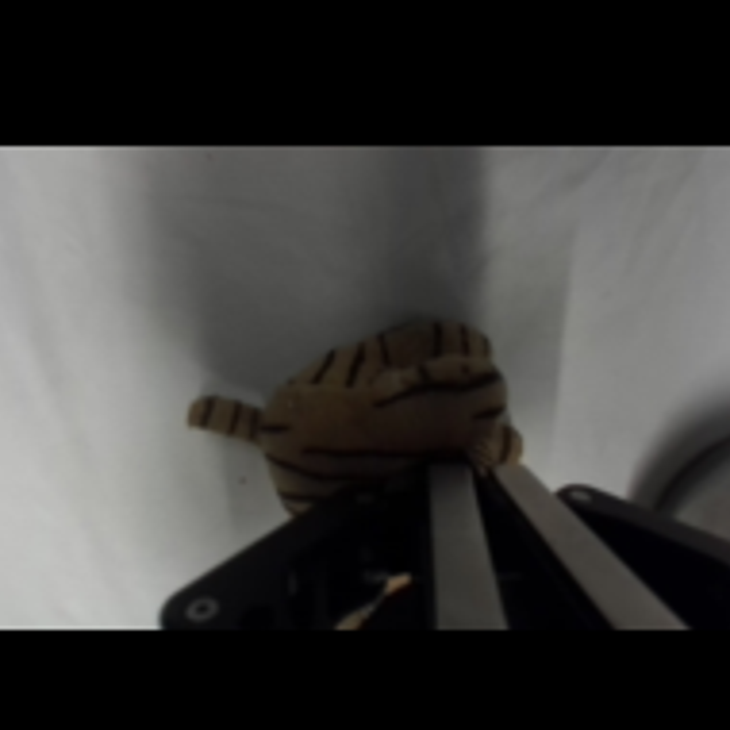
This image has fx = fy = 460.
**How far is it from point (512, 355) over to point (389, 240)?
A) 66 millimeters
B) 93 millimeters
C) 47 millimeters**
A

**how far is point (297, 178) from point (332, 351) in real life
A) 59 millimeters
B) 87 millimeters**
A

**How far off is point (21, 332) from point (155, 378)?
A) 87 millimeters
B) 47 millimeters
C) 163 millimeters**
B

**Say whether point (21, 332) is located less than 70 millimeters from the camera that shot this.
A) No
B) Yes**
A

